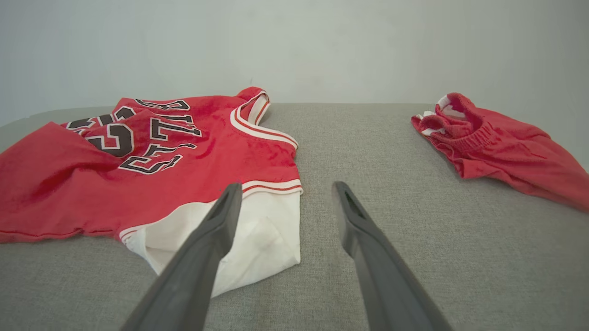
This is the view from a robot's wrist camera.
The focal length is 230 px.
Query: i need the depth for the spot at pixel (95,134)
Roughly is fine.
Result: 24 cm from the camera.
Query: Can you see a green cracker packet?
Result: Nope.
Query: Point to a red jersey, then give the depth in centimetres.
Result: (207,156), 27 cm
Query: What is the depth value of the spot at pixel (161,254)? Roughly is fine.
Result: Looks like 17 cm.
